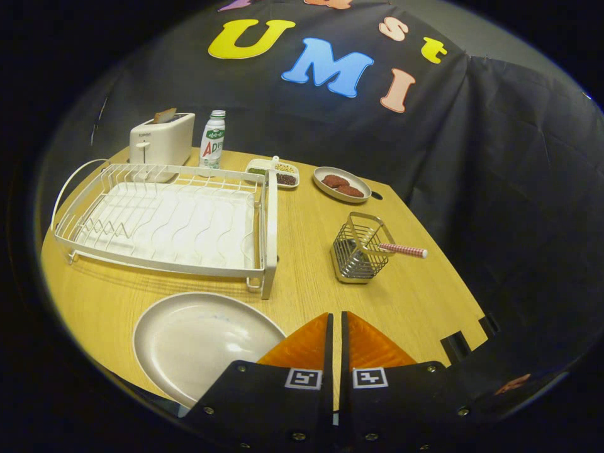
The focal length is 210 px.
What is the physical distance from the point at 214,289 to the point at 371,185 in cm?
71.3

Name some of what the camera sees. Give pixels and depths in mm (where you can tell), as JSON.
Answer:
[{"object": "pale round plate", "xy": [197, 343], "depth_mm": 178}, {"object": "small metal wire basket", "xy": [358, 248]}, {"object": "white bottle", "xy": [212, 139], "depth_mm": 413}, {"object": "spoon", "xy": [402, 250], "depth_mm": 260}, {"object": "white toaster", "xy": [162, 139]}, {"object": "dish rack", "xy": [172, 220], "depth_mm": 322}]

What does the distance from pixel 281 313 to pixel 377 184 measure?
0.750 metres

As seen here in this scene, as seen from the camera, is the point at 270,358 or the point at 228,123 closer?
the point at 270,358

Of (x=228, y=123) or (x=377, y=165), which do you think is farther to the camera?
(x=377, y=165)

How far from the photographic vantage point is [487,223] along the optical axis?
0.639 m

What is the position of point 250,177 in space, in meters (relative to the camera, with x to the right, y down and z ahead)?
(-0.108, -0.114, 0.400)

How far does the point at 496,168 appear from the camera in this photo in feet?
1.910

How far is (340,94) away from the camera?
2.339 ft

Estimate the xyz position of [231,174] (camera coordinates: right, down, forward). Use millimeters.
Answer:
(-143, -117, 384)

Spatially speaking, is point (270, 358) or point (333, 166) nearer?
point (270, 358)

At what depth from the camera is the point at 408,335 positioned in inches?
9.91

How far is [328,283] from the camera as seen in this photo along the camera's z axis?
12.87 inches

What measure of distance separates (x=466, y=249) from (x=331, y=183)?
0.742 m

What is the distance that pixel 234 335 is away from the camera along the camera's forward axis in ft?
0.662

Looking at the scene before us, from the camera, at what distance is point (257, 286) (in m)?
0.277

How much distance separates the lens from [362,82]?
0.678 metres

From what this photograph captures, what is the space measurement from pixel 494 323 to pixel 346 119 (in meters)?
1.008
